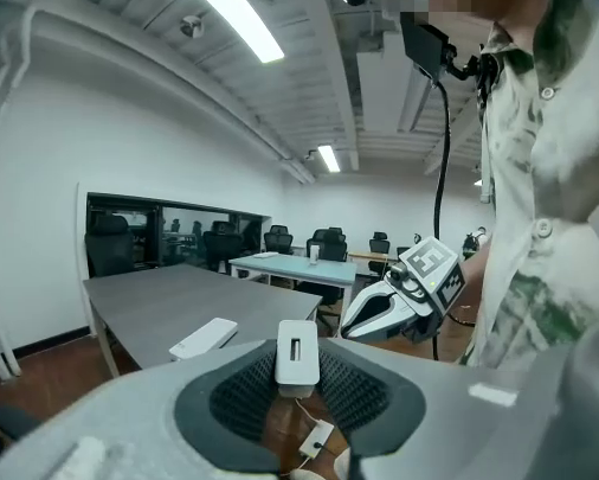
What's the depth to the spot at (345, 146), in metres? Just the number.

3.410

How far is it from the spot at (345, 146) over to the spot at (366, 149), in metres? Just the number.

0.466

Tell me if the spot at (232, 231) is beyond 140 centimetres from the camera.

Yes.

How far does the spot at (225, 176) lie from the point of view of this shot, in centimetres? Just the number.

258.6

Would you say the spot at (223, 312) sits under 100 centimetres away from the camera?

Yes.

